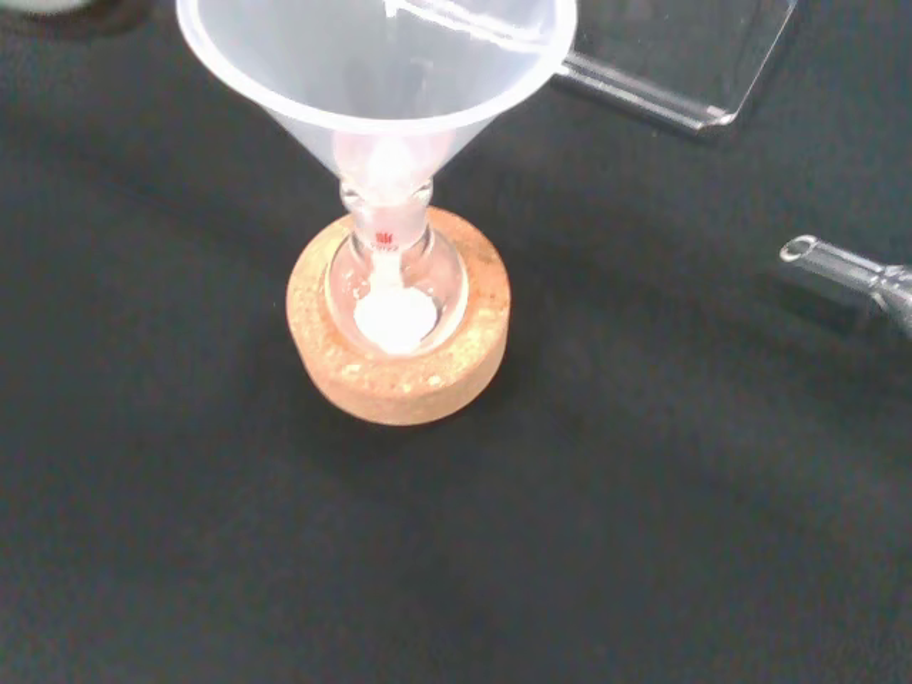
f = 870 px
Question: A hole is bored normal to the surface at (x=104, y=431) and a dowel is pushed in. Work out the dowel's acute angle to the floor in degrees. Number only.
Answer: 90

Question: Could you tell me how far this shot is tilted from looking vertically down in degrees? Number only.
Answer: 27

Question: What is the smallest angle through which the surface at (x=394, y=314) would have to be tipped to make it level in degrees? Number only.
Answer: 46

